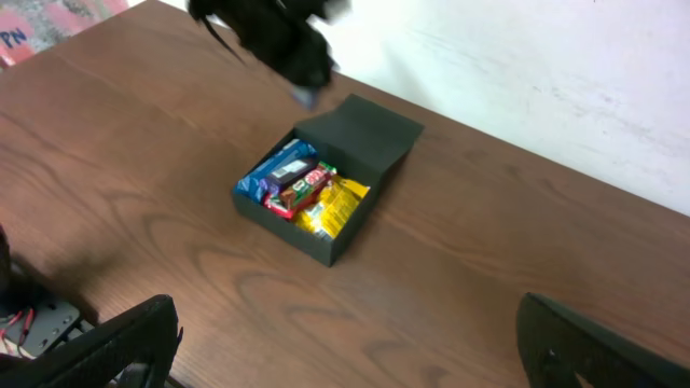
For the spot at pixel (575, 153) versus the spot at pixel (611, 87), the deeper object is the spot at pixel (575, 153).
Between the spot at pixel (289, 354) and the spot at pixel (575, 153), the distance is 28.2 inches.
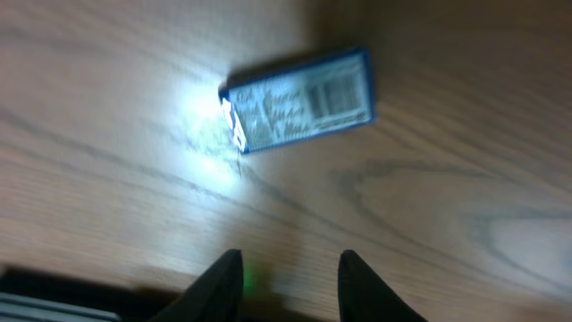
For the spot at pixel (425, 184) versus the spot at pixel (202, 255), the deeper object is the spot at pixel (202, 255).
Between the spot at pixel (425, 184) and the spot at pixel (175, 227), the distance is 7.1 inches.
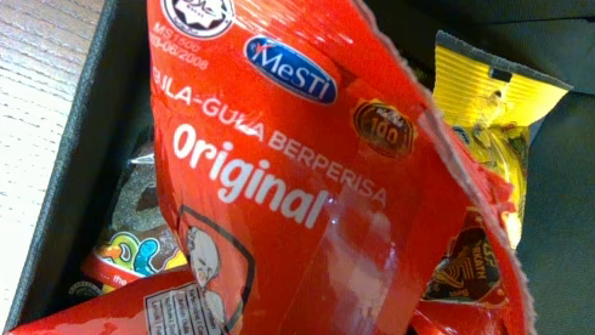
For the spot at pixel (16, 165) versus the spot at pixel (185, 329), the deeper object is the spot at pixel (16, 165).
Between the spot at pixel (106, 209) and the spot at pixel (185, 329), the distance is 2.7 inches.
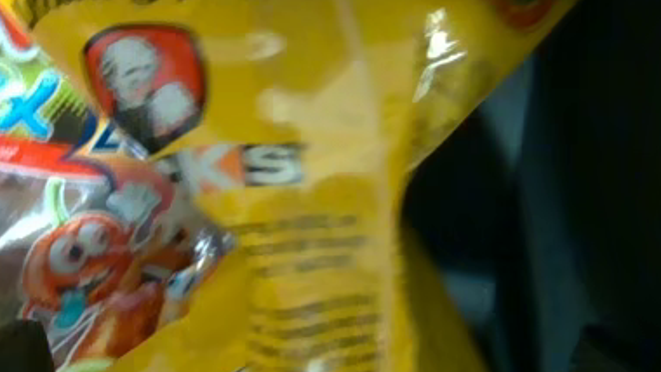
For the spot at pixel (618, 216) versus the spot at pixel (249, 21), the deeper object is the spot at pixel (618, 216).
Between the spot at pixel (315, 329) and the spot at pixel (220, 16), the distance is 1.9 inches.
